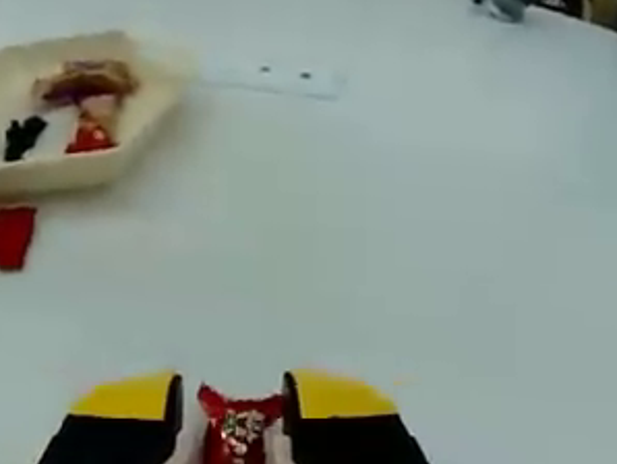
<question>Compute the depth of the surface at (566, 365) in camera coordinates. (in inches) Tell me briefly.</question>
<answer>About 7 inches from the camera.</answer>
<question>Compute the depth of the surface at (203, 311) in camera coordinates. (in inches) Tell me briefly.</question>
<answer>About 7 inches from the camera.</answer>
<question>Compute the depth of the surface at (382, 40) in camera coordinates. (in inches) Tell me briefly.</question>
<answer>About 17 inches from the camera.</answer>
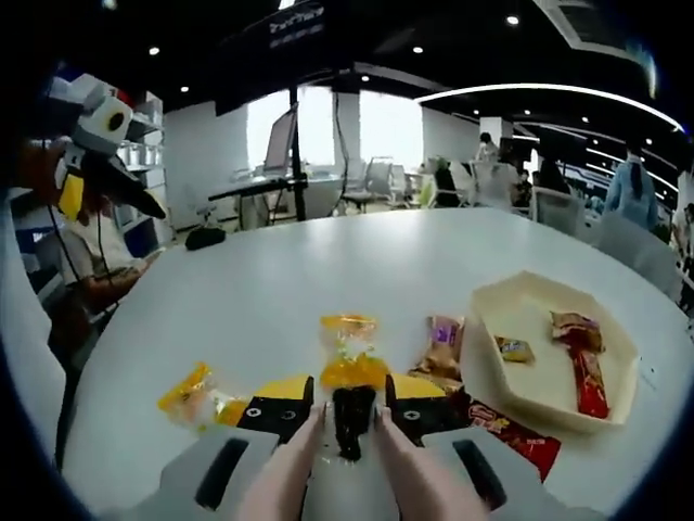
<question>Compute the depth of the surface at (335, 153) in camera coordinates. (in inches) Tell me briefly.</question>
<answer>About 172 inches from the camera.</answer>
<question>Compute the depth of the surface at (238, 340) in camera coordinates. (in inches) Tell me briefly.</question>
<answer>About 7 inches from the camera.</answer>
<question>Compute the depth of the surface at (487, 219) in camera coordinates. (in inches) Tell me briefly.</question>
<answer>About 24 inches from the camera.</answer>
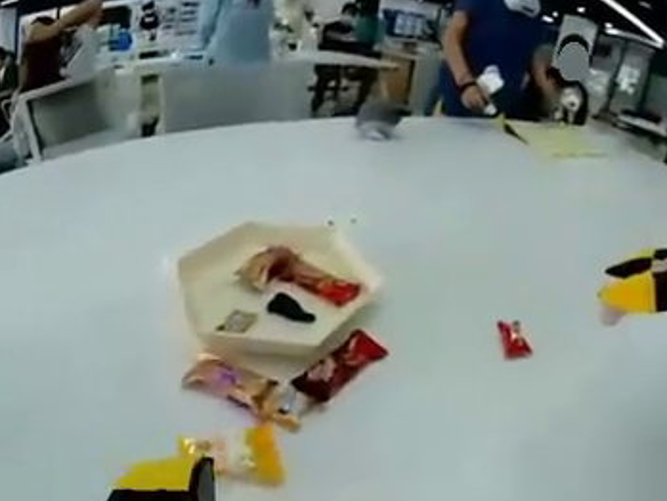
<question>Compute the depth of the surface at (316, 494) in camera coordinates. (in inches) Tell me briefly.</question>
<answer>About 10 inches from the camera.</answer>
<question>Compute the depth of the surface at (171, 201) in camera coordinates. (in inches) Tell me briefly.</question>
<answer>About 24 inches from the camera.</answer>
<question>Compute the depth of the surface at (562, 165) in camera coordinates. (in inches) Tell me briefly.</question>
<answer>About 38 inches from the camera.</answer>
